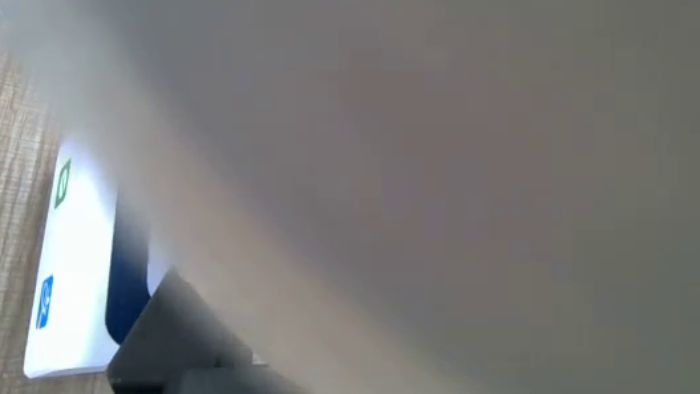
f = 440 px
the spot at <67, 260> compared to the spot at <19, 206>, nearer: the spot at <67, 260>
depth to the spot at <57, 292>: 143 millimeters
sensor-to-spot at <81, 247> distance: 142 millimeters
real distance the spot at <39, 161> to the spot at <67, 260>: 70 millimeters
the spot at <41, 265> camera range: 162 millimeters
